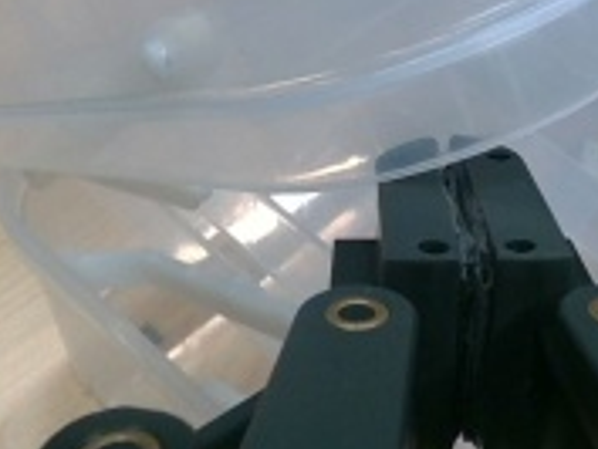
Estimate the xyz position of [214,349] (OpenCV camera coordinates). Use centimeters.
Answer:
(-3.3, 5.0, 30.2)

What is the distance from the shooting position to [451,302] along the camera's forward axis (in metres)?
0.084

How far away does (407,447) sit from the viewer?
0.199 feet

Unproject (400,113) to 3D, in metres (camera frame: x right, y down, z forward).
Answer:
(0.015, -0.016, 0.107)

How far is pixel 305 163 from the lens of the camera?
0.370ft

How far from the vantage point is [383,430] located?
60 millimetres

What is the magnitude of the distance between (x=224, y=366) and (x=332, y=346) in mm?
233

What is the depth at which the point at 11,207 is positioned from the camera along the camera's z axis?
0.218m

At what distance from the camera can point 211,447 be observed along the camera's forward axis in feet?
0.228

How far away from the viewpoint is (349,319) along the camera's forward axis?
7.8 centimetres

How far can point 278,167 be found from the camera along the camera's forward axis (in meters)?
0.115

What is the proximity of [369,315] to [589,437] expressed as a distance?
0.025m

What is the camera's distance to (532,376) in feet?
0.275

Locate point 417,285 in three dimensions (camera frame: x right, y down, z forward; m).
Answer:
(0.014, 0.007, 0.084)
